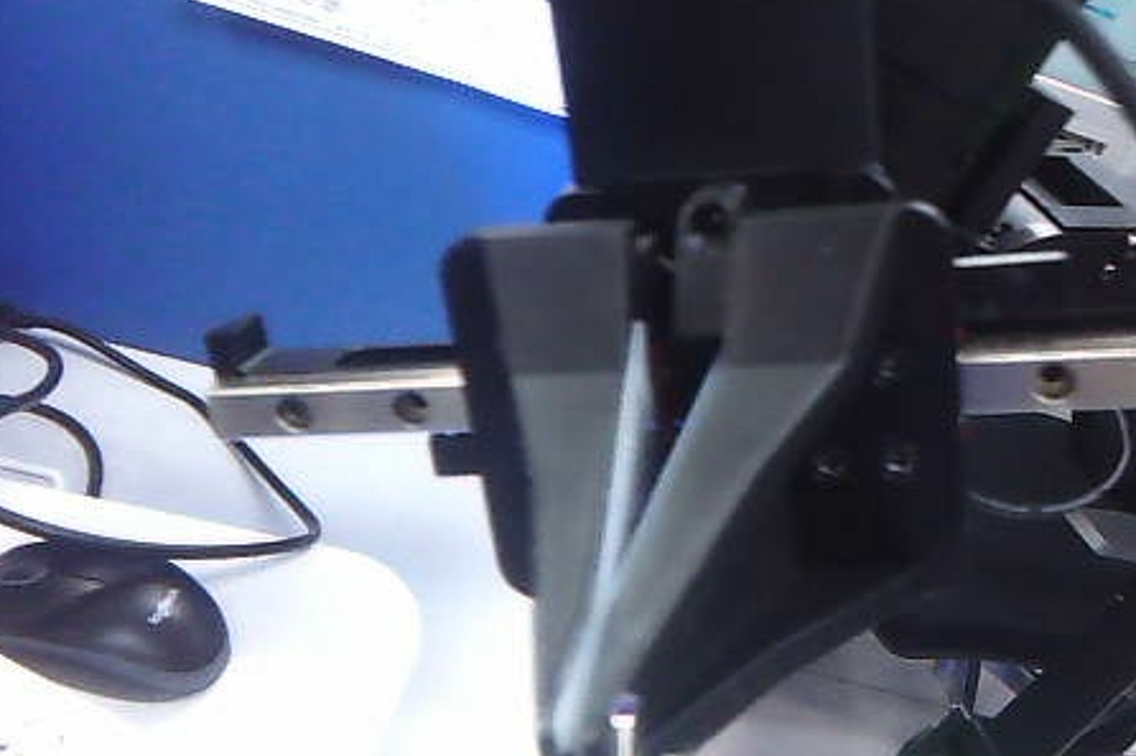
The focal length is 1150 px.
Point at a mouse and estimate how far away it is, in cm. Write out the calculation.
Position in the image: (118, 624)
Endpoints: (78, 688), (103, 548)
Size in pixels = √((103 - 78)² + (688 - 548)²) = 142 px
True size ≈ 6.0 cm
Depth = focal length · true size / size in pixels = 1150 · 6.0 / 142 = 48.6 cm
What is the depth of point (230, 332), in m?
0.196
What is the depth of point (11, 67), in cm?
64.2
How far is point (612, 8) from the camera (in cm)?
17.6
